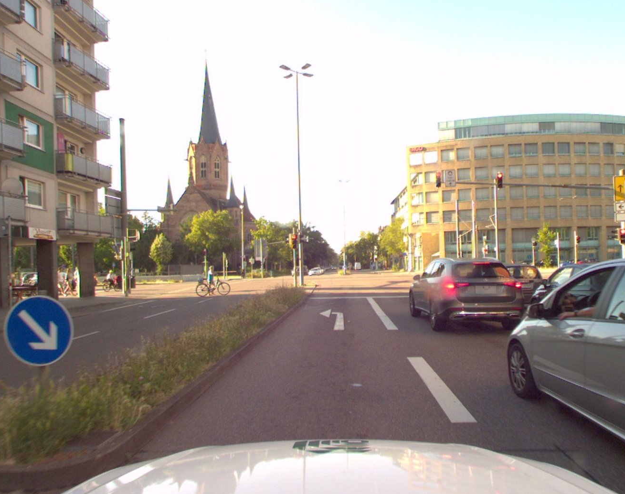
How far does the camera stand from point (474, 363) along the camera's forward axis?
6.72 metres

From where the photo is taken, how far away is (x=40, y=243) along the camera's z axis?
23248 millimetres

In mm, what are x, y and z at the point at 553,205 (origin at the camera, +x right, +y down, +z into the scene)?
(40553, -6723, 76522)

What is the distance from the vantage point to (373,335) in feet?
31.8

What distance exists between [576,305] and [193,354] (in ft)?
16.2

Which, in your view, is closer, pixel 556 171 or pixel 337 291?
pixel 337 291

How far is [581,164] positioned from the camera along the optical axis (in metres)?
76.9

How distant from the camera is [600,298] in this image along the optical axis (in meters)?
3.67

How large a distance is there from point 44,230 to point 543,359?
77.4ft

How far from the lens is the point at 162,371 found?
5.63 m

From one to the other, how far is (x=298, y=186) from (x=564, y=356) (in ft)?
89.6

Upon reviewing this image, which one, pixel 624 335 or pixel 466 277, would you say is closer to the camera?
pixel 624 335

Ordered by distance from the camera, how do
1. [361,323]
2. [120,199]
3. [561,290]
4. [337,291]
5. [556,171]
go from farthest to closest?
[556,171]
[120,199]
[337,291]
[361,323]
[561,290]

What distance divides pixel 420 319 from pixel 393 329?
2061mm

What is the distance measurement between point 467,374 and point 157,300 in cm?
2081

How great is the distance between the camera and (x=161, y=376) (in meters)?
5.46

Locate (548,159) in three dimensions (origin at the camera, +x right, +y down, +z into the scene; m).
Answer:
(39.63, -14.27, 76.55)

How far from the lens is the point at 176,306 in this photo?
19.1m

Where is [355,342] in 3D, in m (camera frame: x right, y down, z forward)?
(0.86, 1.82, 8.87)

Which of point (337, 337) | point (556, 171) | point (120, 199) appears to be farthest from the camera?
point (556, 171)

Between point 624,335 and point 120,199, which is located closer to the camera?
point 624,335

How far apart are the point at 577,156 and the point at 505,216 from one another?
15.4 m

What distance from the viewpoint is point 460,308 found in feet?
30.8
